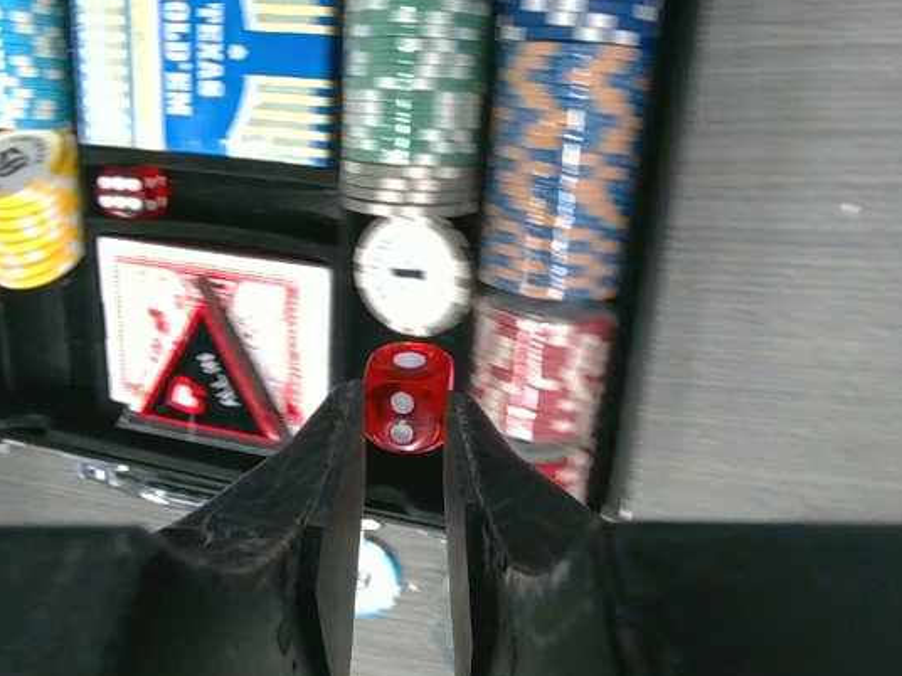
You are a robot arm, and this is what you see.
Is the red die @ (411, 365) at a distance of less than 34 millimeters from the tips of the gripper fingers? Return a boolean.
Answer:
True
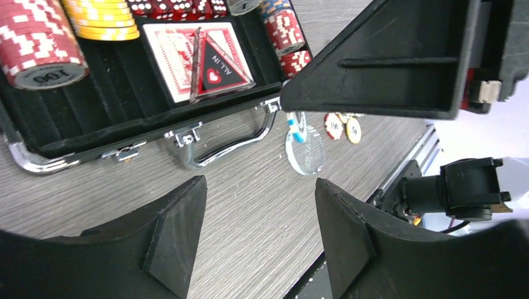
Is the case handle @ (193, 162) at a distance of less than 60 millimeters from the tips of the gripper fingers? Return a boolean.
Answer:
False
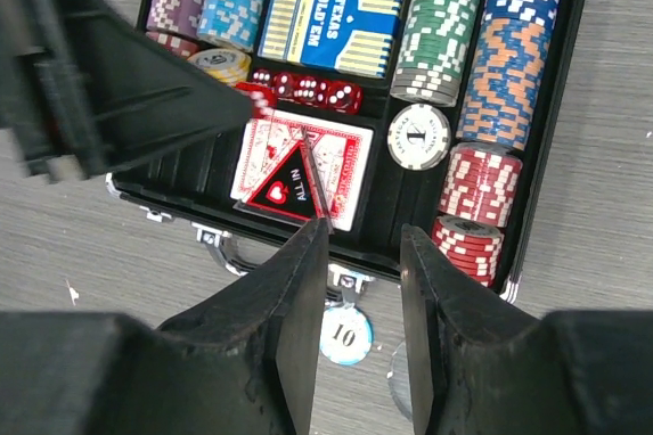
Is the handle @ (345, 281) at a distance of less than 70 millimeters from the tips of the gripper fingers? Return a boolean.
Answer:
False
